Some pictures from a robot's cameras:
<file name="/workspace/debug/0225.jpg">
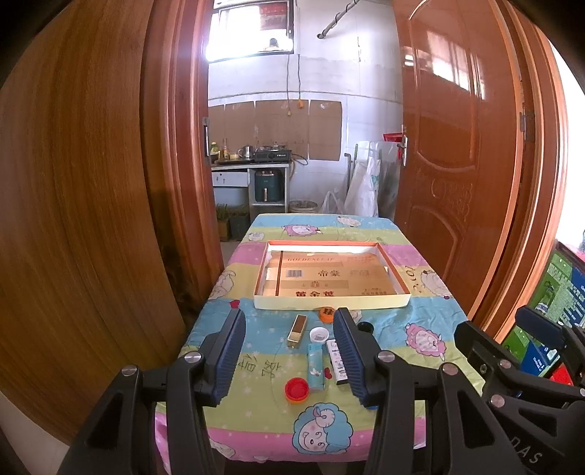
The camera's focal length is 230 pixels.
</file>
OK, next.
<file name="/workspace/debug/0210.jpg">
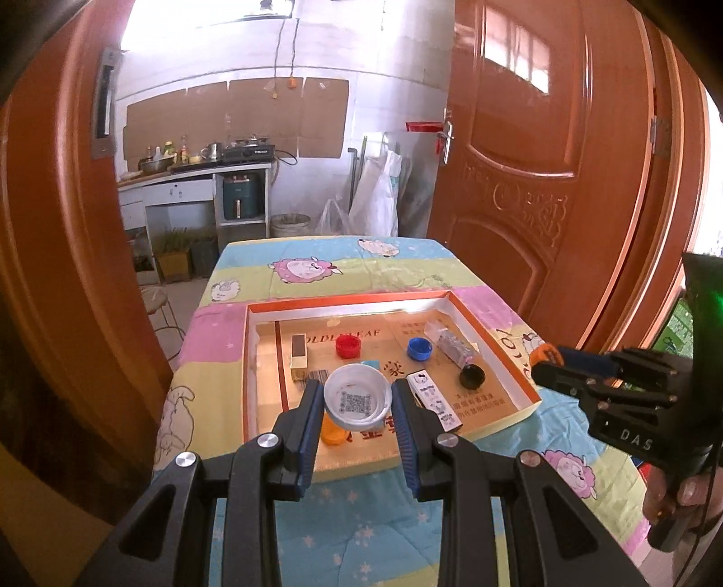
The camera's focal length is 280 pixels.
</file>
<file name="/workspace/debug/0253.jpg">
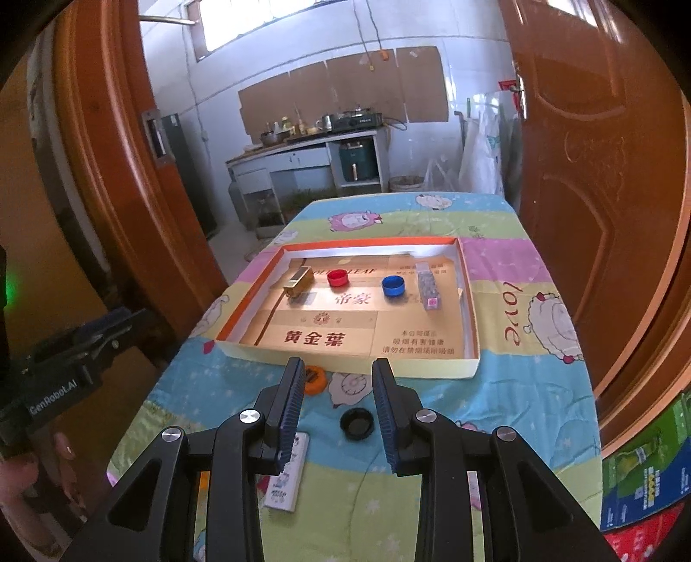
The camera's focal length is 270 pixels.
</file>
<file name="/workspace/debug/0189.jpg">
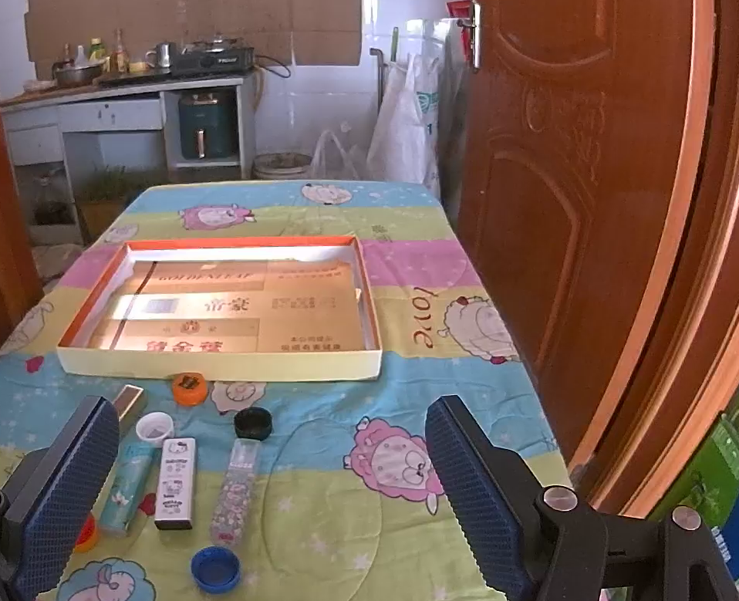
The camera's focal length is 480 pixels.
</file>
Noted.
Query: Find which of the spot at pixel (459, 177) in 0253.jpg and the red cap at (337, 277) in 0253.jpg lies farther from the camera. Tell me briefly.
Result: Looks like the spot at pixel (459, 177) in 0253.jpg.
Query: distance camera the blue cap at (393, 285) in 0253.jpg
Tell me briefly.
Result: Looks like 36 centimeters.
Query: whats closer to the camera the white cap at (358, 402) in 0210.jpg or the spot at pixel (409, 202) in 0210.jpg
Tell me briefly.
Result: Closer: the white cap at (358, 402) in 0210.jpg
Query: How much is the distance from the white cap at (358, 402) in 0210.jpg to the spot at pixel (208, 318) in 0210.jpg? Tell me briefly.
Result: Approximately 32 centimeters.
